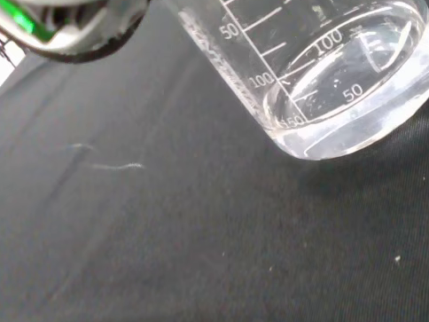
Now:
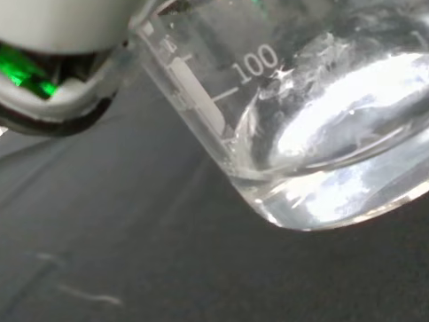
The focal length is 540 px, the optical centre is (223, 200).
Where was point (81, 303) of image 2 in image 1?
[111, 174]
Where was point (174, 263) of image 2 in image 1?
[184, 126]
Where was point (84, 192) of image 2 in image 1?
[105, 86]
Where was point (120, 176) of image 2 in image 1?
[135, 65]
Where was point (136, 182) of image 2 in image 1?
[149, 67]
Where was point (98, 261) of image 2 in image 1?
[122, 139]
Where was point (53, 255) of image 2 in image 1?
[84, 142]
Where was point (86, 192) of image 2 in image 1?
[106, 86]
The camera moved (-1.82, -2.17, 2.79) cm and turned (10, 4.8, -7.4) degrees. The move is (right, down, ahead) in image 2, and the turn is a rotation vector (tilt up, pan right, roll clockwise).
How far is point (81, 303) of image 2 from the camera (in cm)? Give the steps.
Match in image 1: (111, 174)
Lens distortion: small
With the camera's turn undone = (111, 174) rotated by (-10, -4.8, 7.4) degrees = (61, 251)
Shift in y = 251 − 303 = -52 px
Pixels from centre = 251 − 200 = 51 px
Depth = (focal length × move down − pixels from centre × move ahead) ÷ shift = (540 × (-2.17) − 51 × 2.79) ÷ (-52) = (-1171.8 − 142.29) ÷ (-52) = -1314.09 ÷ (-52) = 25.3 cm
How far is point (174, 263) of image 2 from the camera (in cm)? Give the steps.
Match in image 1: (184, 126)
Lens distortion: small
With the camera's turn undone = (184, 126) rotated by (-10, -4.8, 7.4) degrees = (143, 213)
Shift in y = 213 − 263 = -50 px
Pixels from centre = 213 − 200 = 13 px
Depth = (focal length × move down − pixels from centre × move ahead) ÷ shift = (540 × (-2.17) − 13 × 2.79) ÷ (-50) = (-1171.8 − 36.27) ÷ (-50) = -1208.07 ÷ (-50) = 24.2 cm
